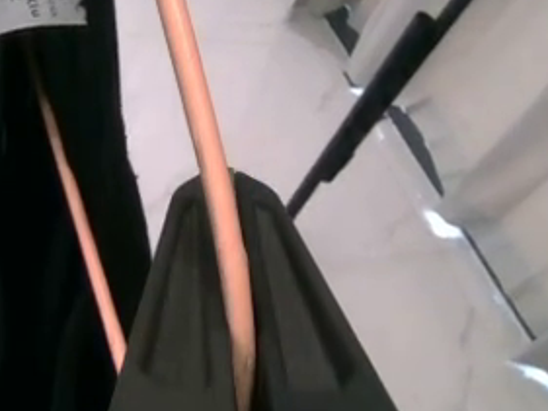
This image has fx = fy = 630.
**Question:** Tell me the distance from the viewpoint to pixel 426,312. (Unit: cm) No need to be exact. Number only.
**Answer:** 156

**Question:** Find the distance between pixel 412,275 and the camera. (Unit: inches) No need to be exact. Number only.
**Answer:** 64

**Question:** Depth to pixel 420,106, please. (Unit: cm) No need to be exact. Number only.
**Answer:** 194

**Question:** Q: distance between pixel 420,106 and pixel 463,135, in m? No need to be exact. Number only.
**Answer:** 0.19

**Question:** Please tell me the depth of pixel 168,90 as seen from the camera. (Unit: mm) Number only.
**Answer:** 1660

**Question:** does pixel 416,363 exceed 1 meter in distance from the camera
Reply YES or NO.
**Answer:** YES

